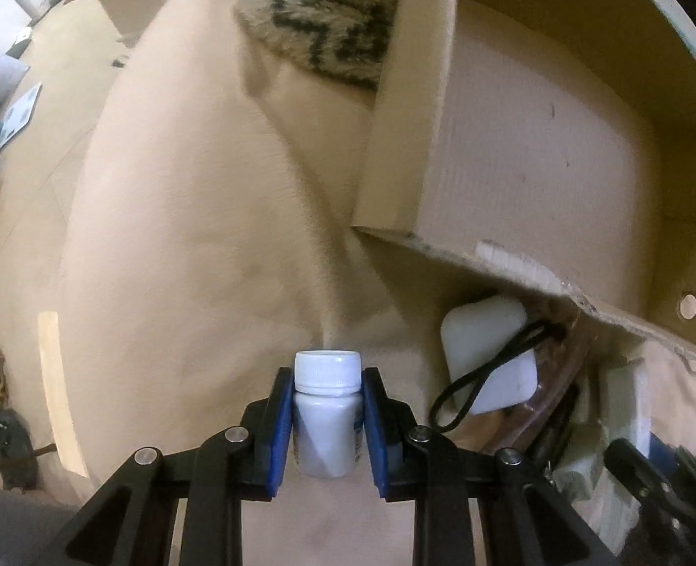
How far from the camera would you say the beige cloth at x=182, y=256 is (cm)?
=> It's 11.1 cm away.
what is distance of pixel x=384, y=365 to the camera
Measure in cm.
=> Pixel x=384, y=365 sits about 11.7 cm away.
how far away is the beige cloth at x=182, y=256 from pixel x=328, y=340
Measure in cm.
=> 6.8 cm or so.
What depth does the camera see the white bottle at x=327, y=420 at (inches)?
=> 3.5 in or so.
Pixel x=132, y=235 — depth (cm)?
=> I'd estimate 10.9 cm.
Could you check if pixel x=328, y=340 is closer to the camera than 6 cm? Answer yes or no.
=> No.
